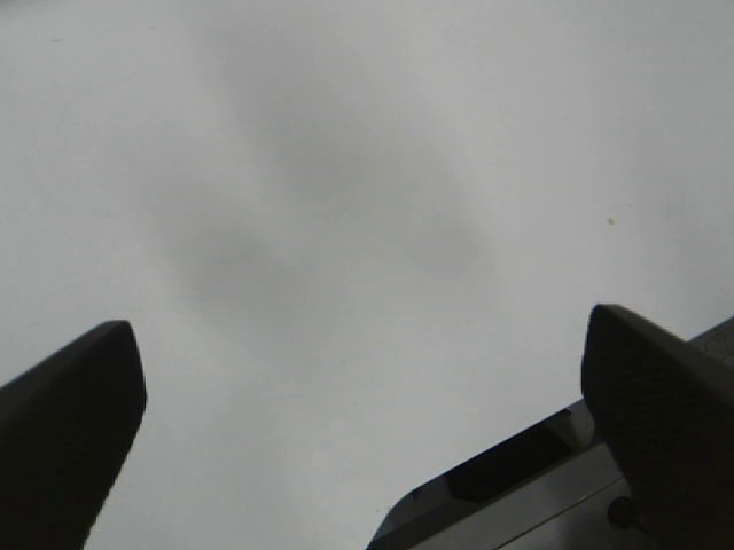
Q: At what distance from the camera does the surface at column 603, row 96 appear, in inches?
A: 13.5
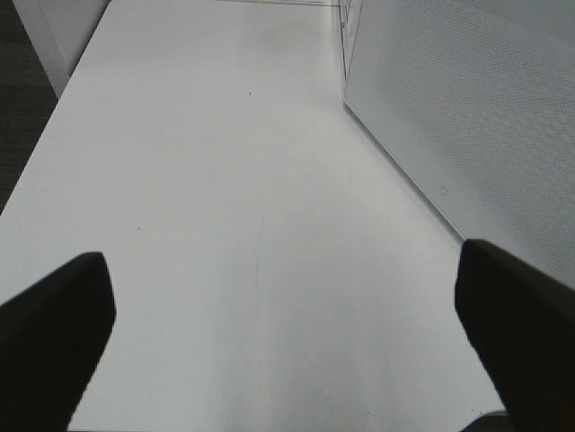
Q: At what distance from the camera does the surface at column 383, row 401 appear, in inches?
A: 13.7
